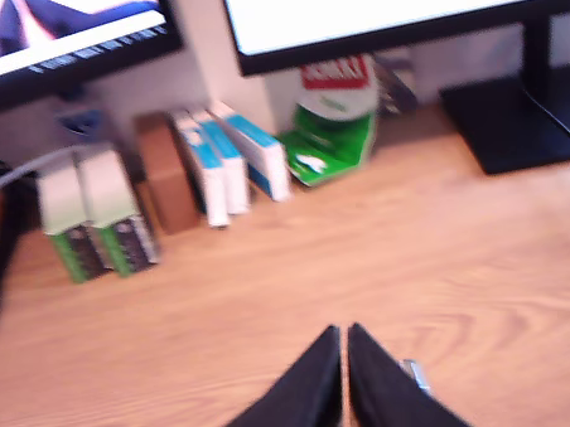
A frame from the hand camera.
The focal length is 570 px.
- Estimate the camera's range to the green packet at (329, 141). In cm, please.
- 56.0cm.
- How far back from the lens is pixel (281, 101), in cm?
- 62.0cm.
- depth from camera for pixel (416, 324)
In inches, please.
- 13.4in.
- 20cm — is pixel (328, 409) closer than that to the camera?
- Yes.
